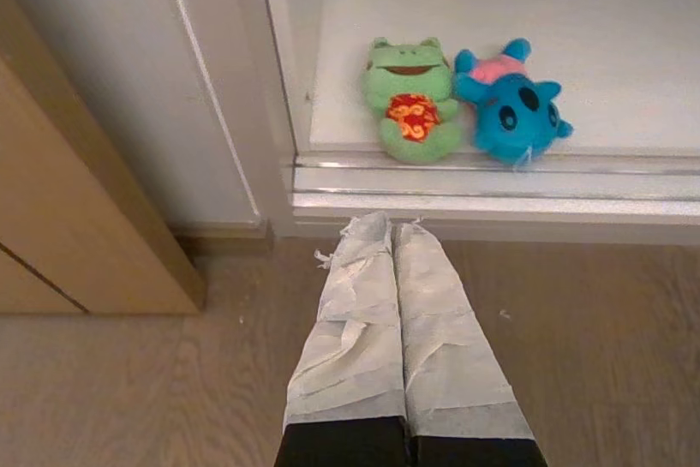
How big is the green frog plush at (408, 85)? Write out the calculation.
Physical span ≈ 16.6 cm
Edges: (401, 44), (422, 163)
Span in the image = sqrt((422 - 401)^2 + (163 - 44)^2) = 121 px
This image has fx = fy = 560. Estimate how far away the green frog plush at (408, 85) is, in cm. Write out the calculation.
Depth = focal length * physical span / span in the image = 560 * 16.6 / 121 = 76.8 cm
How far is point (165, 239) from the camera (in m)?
0.613
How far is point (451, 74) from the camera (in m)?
0.747
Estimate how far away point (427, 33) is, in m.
0.872
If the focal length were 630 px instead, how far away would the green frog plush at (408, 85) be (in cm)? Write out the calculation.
Depth = focal length * physical span / span in the image = 630 * 16.6 / 121 = 86.4 cm
